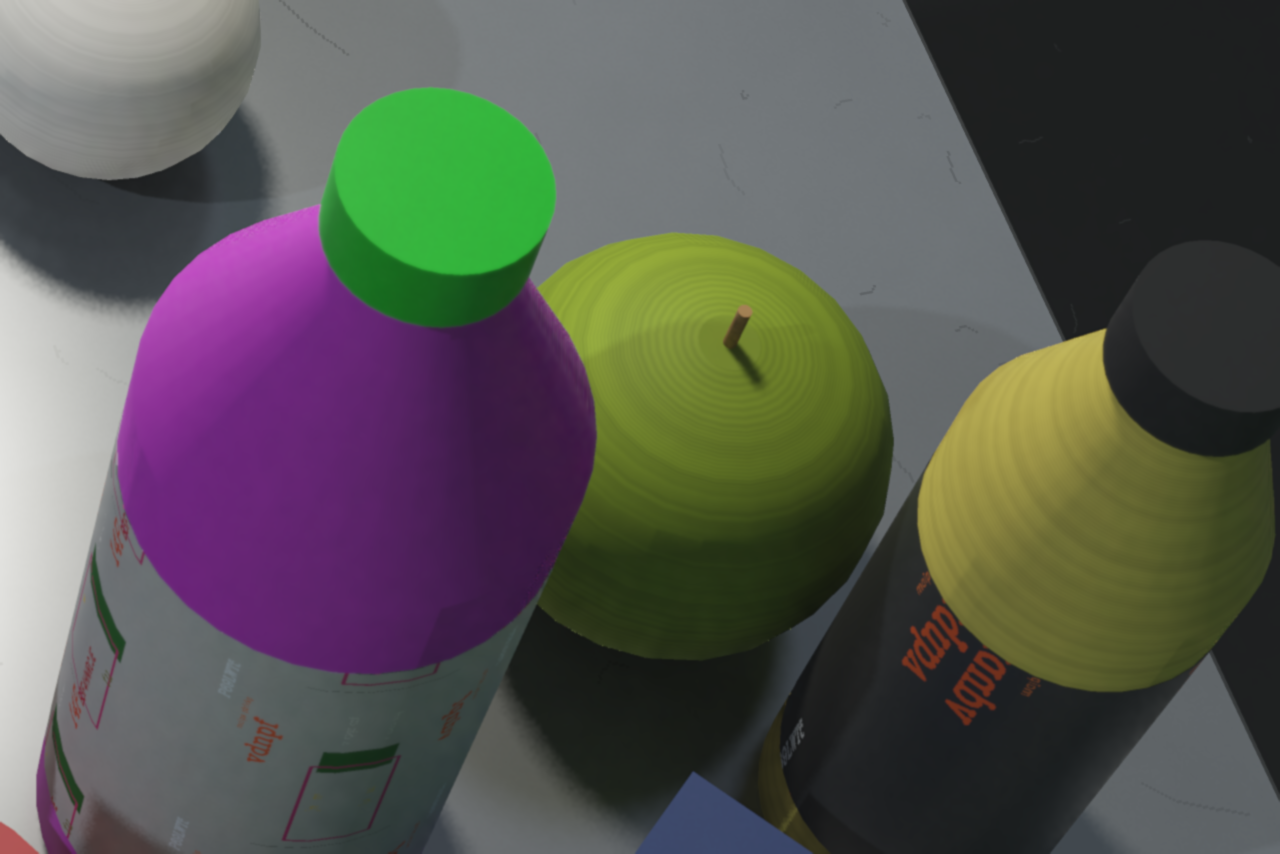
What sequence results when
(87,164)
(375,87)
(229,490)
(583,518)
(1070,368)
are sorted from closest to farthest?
(229,490)
(1070,368)
(583,518)
(87,164)
(375,87)

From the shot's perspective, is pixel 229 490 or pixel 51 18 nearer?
pixel 229 490

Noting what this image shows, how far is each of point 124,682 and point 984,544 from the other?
134 millimetres

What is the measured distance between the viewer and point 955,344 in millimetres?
747

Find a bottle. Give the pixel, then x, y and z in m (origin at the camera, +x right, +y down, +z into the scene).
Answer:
[1046, 579], at (0.063, 0.023, 0.579)

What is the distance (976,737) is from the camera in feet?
2.02

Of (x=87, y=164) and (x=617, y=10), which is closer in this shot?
(x=87, y=164)

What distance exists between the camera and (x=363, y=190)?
49.6 centimetres

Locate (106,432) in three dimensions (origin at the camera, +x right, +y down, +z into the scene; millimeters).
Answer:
(-98, 1, 690)

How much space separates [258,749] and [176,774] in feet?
0.07

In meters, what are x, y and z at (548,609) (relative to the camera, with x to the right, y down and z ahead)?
(-0.016, 0.032, 0.666)

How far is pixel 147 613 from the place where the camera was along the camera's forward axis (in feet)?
1.83

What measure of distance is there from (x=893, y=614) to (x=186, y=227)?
17.7 cm

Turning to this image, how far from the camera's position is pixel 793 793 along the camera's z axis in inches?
26.25

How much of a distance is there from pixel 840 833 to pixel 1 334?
0.18m

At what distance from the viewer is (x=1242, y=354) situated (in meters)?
0.55

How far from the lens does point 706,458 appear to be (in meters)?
0.64

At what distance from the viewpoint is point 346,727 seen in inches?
22.10
